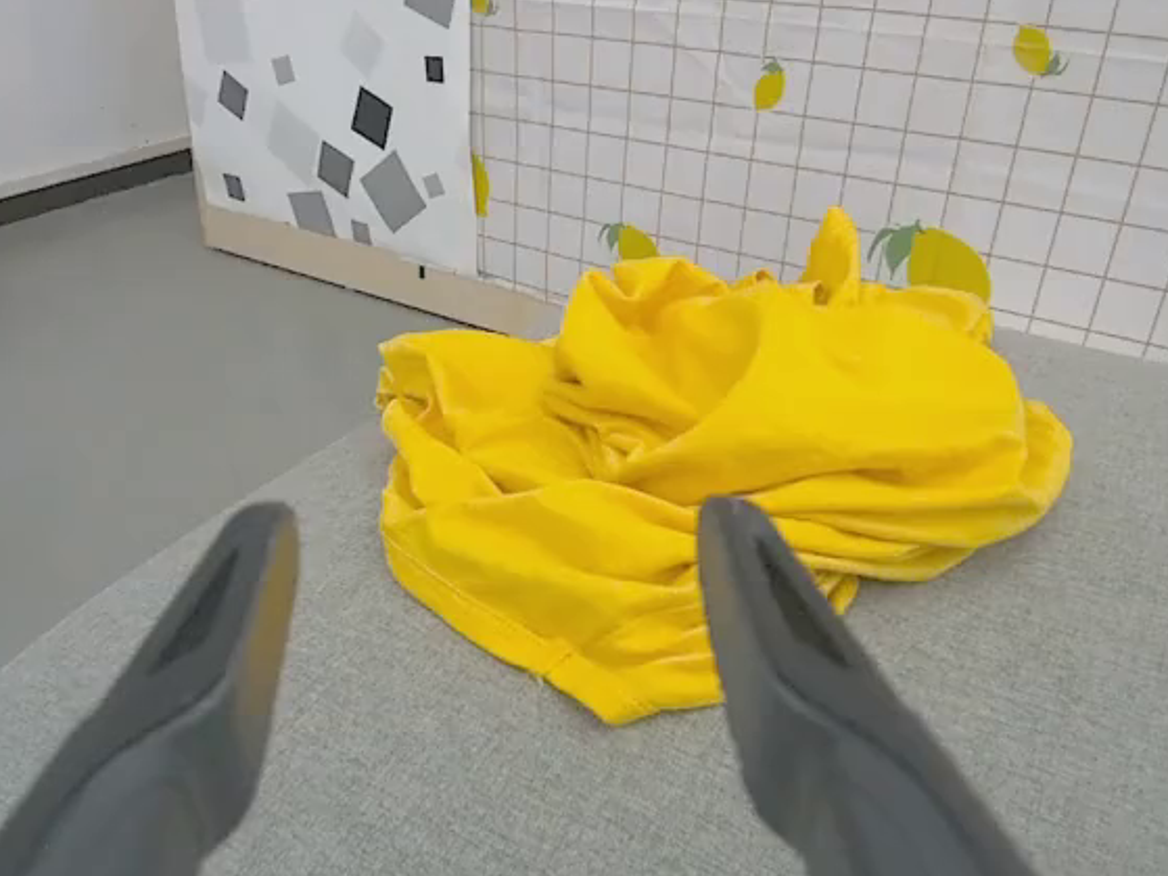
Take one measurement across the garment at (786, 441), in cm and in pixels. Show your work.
True size ≈ 21.8 cm
Opposite edges: (395, 574), (1006, 367)
Size in the image = √((1006 − 395)² + (574 − 367)²) = 645 px
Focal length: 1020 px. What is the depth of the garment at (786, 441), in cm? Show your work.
Depth = focal length × true size ÷ size in the image = 1020 × 21.8 ÷ 645 = 34.5 cm
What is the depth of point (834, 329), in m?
0.344
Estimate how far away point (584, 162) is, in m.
1.181
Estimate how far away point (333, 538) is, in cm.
37.3
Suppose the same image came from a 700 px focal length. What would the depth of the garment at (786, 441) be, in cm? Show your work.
Depth = focal length × true size ÷ size in the image = 700 × 21.8 ÷ 645 = 23.7 cm
